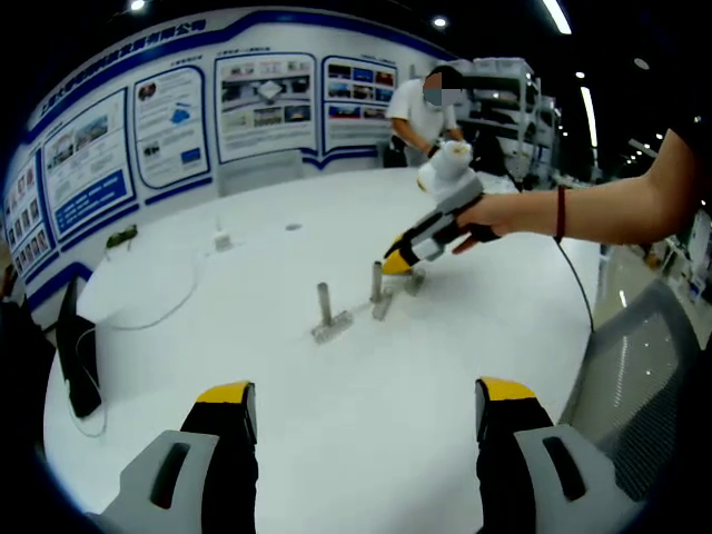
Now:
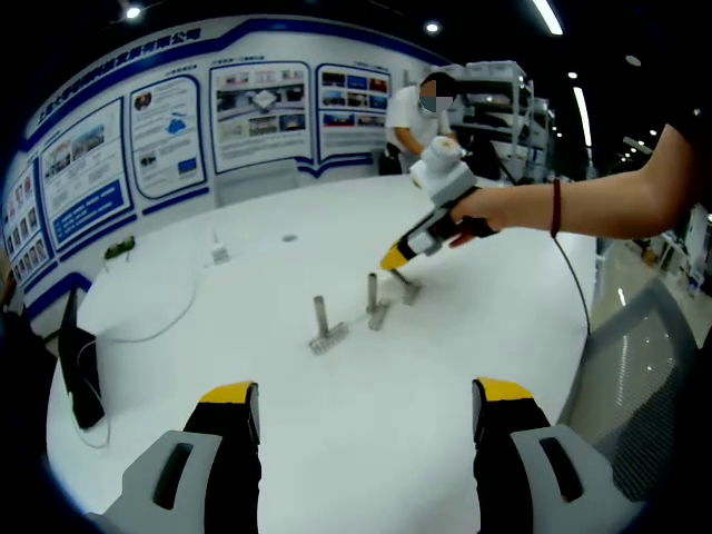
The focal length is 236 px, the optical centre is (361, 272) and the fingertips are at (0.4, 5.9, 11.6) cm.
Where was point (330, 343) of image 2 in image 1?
[333, 332]
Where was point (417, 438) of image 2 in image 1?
[419, 432]
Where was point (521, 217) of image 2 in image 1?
[526, 223]
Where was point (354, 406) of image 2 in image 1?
[356, 397]
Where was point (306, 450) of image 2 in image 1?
[305, 441]
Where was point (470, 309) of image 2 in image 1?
[474, 305]
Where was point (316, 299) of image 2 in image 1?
[320, 286]
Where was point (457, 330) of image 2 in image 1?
[461, 324]
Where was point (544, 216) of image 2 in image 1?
[549, 222]
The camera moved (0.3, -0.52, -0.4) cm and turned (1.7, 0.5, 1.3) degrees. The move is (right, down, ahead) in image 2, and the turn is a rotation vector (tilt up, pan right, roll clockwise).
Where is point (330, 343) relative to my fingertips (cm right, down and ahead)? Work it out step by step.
In image 1: (333, 332)
Lens distortion: small
Without the rotation = (333, 332) rotated by (-1.7, -0.5, -1.3) degrees = (332, 340)
Disparity in y = 340 − 343 = -3 px, too small to triangulate
Depth ≈ 27.4 cm
Right of the camera ≈ -3.8 cm
Down from the camera ≈ 8.5 cm
Offset = (right, down, depth) − fingertips = (-3.8, 8.5, 27.4) − (0.4, 5.9, 11.6) = (-4.2, 2.6, 15.8) cm
Between the fingers? no
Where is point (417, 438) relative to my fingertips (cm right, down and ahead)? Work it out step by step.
In image 1: (419, 432)
Lens distortion: too large to triangulate
Depth ≈ 16.9 cm
Right of the camera ≈ 5.0 cm
Down from the camera ≈ 14.8 cm
Offset = (right, down, depth) − fingertips = (5.0, 14.8, 16.9) − (0.4, 5.9, 11.6) = (4.6, 8.9, 5.3) cm
Between the fingers? no
